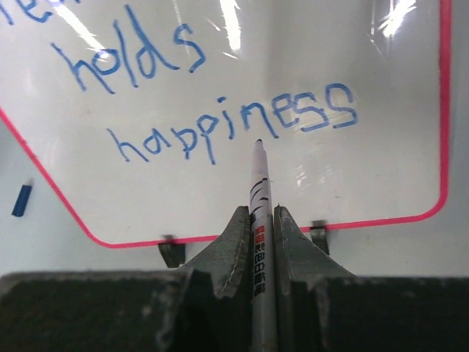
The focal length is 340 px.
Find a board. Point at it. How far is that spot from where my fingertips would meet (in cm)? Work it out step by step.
Where the fingertips would meet: at (264, 214), depth: about 14.9 cm
Board: at (138, 79), depth: about 24.5 cm
Ahead = object depth - fingertip depth = 24.5 - 14.9 = 9.6 cm
Right of the fingertips: about -9.3 cm
Down from the fingertips: about -8.7 cm
Total distance = sqrt(ahead^2 + right^2 + down^2) = sqrt(9.6^2 + (-9.3)^2 + (-8.7)^2) = 15.9 cm
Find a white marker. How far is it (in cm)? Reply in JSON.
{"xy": [259, 174], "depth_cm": 14.6}
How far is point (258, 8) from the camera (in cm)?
20.5
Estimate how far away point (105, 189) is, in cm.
31.3
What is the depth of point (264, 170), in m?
0.148
